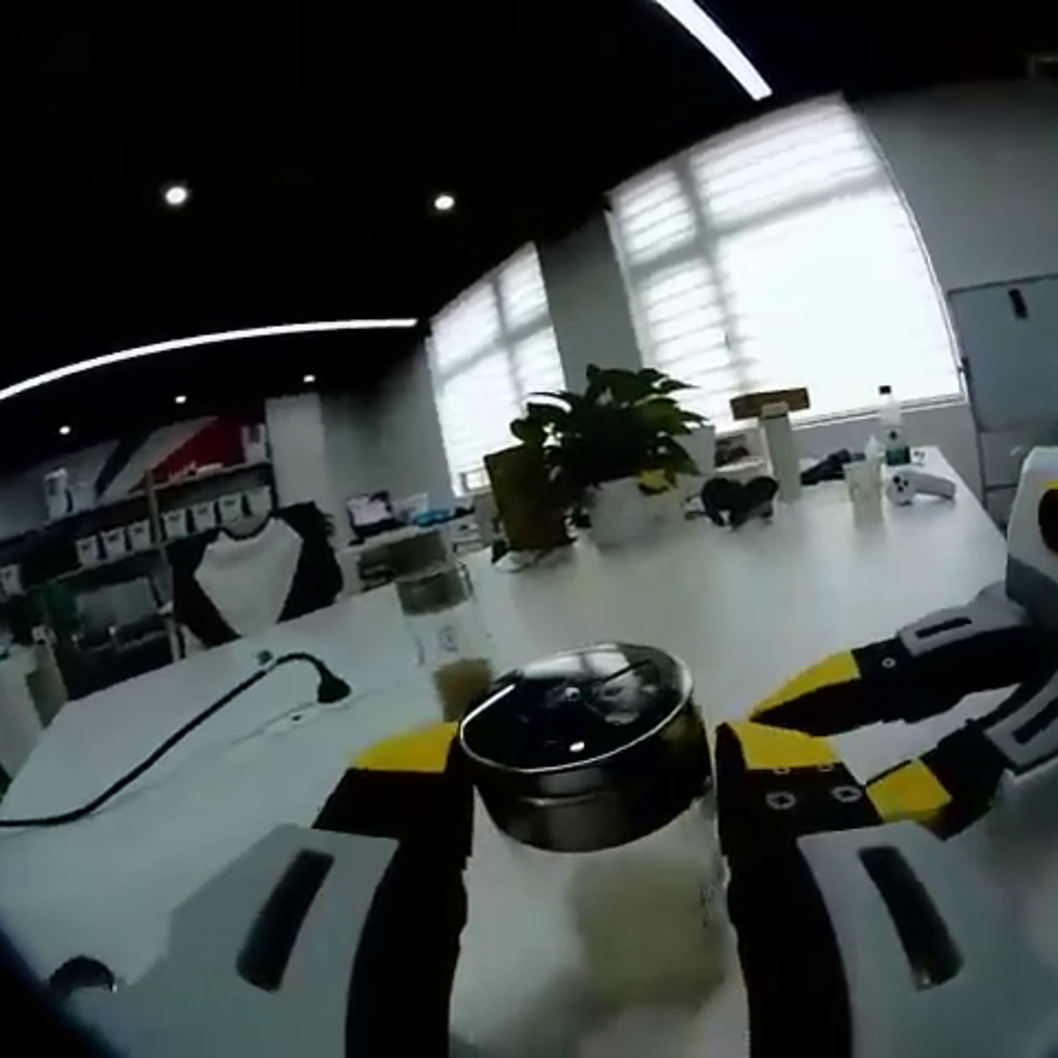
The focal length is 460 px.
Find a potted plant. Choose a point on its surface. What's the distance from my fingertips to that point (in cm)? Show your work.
Where the fingertips would meet: pixel (589, 702), depth ≈ 12.4 cm
Potted plant: pixel (607, 439), depth ≈ 89.5 cm
Ahead = object depth - fingertip depth = 89.5 - 12.4 = 77.1 cm
Right of the fingertips ≈ 1.9 cm
Down from the fingertips ≈ -21.5 cm
Total distance = sqrt(ahead^2 + right^2 + down^2) = sqrt(77.1^2 + 1.9^2 + (-21.5)^2) = 80.1 cm
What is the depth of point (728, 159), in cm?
192.0
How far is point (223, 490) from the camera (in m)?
3.564
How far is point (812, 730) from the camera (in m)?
0.152
